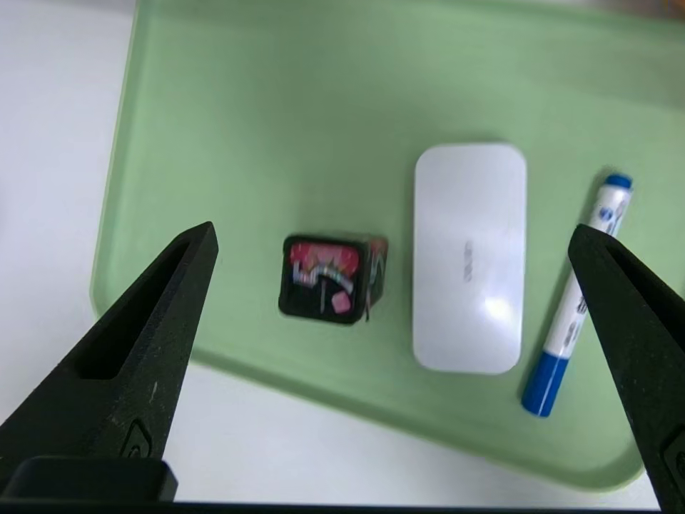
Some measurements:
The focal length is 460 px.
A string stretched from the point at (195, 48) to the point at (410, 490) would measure 33.0 centimetres.
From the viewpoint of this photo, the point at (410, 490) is 30.4 centimetres away.
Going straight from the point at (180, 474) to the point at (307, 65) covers 30.6 centimetres.
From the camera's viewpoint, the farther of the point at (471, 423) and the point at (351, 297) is the point at (471, 423).
